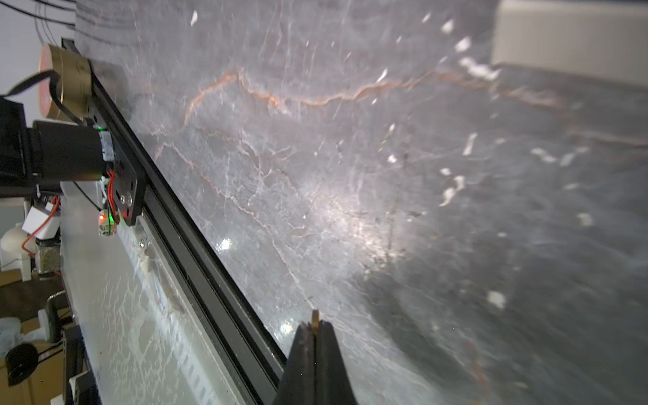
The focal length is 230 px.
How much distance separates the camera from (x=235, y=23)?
155mm

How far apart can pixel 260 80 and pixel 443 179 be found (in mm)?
119

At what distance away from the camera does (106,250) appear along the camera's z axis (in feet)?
1.121

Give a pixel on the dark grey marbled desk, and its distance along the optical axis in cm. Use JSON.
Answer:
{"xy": [349, 175], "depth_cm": 11.8}

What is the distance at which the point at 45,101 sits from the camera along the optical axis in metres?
0.321

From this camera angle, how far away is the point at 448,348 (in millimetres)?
99

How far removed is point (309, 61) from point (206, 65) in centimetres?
10.1

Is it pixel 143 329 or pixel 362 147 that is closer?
pixel 362 147

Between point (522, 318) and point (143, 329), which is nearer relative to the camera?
point (522, 318)

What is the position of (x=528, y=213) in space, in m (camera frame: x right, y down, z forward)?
(0.069, 0.004, 0.082)

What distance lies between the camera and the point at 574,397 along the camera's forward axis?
0.079m

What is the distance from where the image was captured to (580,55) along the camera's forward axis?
7.3 cm

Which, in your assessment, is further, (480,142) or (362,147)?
(362,147)

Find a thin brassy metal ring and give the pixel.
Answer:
(314, 314)

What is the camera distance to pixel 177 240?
0.716 feet

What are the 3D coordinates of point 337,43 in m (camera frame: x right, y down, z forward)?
(0.006, -0.073, 0.116)

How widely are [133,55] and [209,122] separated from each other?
16.9 cm

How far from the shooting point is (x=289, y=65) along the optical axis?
133mm

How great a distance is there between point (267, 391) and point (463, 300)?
0.472ft
